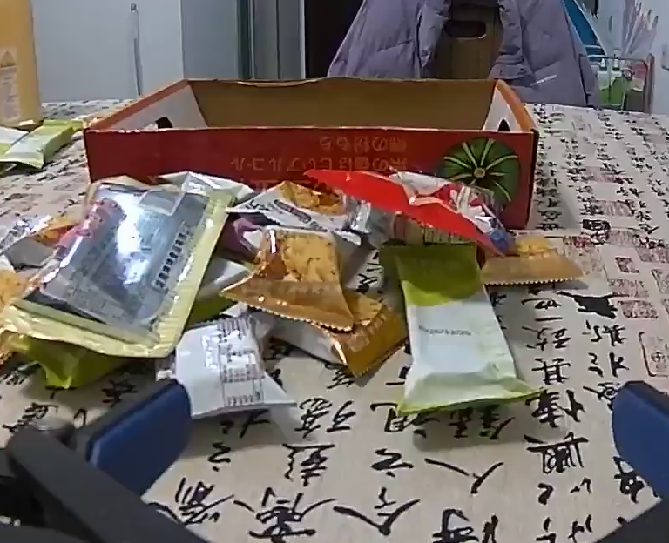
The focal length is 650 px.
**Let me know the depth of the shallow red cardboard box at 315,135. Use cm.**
42.9 cm

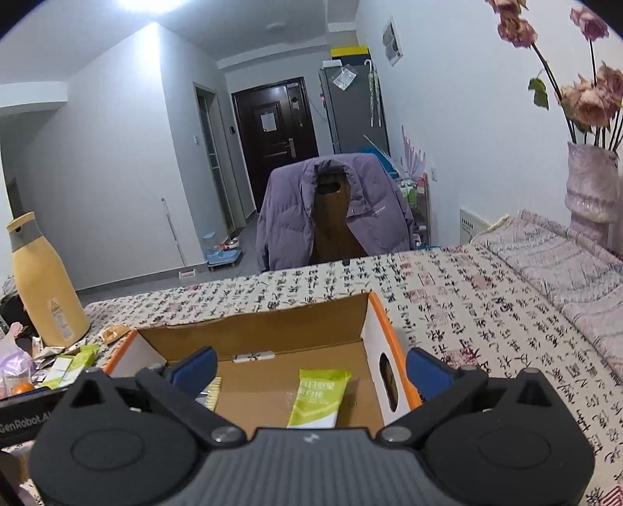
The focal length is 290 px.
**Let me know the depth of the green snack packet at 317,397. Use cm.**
26.8 cm

